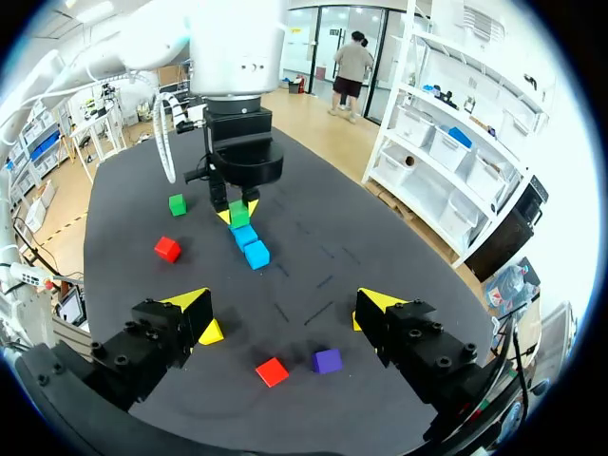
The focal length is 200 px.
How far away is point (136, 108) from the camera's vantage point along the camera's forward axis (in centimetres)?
245.4

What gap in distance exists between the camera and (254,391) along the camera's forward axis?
18.9 cm

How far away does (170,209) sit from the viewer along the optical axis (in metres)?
0.38

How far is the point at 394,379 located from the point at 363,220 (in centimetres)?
31.6

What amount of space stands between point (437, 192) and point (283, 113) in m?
2.28

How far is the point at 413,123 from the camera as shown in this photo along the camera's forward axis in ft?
3.55

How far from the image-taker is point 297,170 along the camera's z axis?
504 mm

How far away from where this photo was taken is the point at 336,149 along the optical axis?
208.6cm

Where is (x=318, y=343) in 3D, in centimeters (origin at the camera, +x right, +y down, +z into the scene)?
(3.8, 17.2, 24.4)

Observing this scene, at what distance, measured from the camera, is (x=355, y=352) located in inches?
9.25

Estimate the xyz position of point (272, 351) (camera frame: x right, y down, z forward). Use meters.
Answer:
(-0.026, 0.178, 0.231)

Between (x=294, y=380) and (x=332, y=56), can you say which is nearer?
(x=294, y=380)

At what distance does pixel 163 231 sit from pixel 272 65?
34.8 centimetres

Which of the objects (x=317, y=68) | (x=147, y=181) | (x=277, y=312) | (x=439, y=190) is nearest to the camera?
(x=277, y=312)

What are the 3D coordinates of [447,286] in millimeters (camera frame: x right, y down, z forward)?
(329, 137, 311)

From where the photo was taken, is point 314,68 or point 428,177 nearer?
point 428,177

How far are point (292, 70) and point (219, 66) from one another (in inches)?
173.80

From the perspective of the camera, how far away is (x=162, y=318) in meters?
0.06

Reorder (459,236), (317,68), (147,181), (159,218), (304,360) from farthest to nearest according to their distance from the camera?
(317,68), (459,236), (147,181), (159,218), (304,360)

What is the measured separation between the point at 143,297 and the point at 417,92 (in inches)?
66.16

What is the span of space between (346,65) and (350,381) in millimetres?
2940

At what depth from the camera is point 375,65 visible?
220.0 cm

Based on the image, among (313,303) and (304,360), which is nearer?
(304,360)
